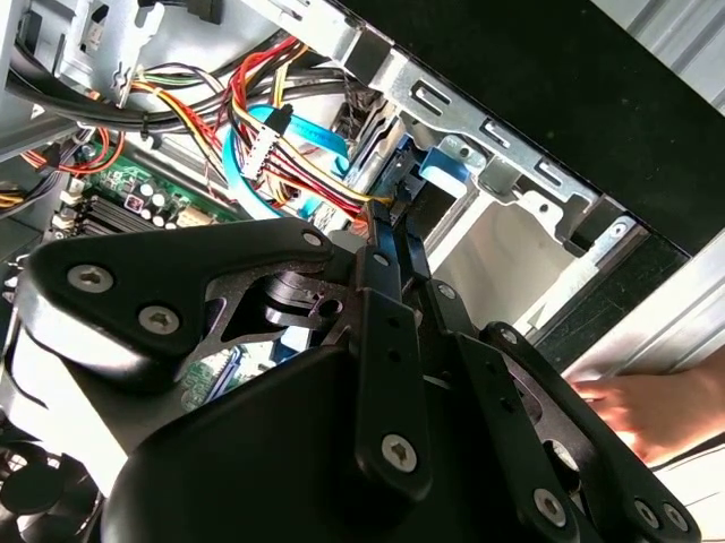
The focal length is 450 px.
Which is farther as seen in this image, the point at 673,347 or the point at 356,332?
the point at 673,347

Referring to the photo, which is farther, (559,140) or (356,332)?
(559,140)

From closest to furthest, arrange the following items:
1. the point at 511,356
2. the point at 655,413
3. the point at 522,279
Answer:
1. the point at 511,356
2. the point at 522,279
3. the point at 655,413

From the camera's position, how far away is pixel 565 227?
6.10 inches

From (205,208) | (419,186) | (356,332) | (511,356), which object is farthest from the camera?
(205,208)

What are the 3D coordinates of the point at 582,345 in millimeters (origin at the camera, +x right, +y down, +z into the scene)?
(82, 28, 165)

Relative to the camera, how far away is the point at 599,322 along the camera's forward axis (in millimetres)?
160

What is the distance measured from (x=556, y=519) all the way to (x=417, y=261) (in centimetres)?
8.2

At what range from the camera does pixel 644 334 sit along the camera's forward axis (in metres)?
0.379

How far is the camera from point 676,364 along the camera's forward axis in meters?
0.392

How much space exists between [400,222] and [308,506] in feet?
0.371

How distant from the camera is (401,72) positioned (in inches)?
4.97

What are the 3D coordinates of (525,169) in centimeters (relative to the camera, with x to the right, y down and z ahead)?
(5.1, -3.1, 13.9)

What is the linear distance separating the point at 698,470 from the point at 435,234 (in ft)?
1.532

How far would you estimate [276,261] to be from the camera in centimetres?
10.0

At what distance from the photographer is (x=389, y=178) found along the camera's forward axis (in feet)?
0.526

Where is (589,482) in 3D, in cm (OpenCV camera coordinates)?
(4.7, 4.4, 9.2)

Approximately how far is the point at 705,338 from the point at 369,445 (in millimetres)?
431

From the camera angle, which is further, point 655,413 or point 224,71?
point 655,413

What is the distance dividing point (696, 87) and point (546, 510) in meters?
0.327

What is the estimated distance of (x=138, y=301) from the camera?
7.1 cm

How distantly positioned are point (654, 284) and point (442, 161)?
0.084m

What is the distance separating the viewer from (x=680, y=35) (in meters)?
0.270
